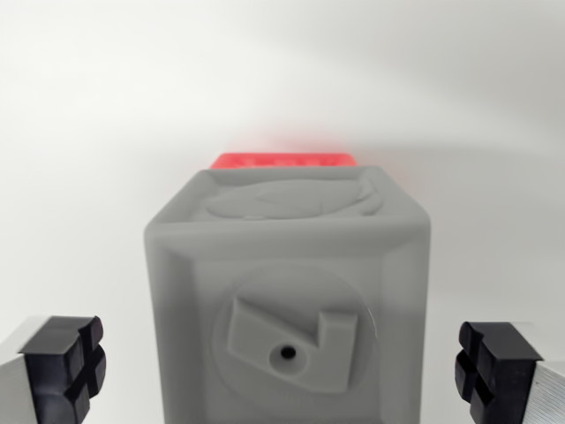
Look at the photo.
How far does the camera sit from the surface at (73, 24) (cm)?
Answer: 16.9 centimeters
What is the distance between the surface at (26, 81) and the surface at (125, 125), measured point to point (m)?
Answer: 0.040 meters
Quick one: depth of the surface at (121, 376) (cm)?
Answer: 21.1 centimeters
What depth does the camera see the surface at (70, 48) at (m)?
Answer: 0.172 meters
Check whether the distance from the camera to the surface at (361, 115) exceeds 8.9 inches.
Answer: No
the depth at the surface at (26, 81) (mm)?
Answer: 175 millimeters
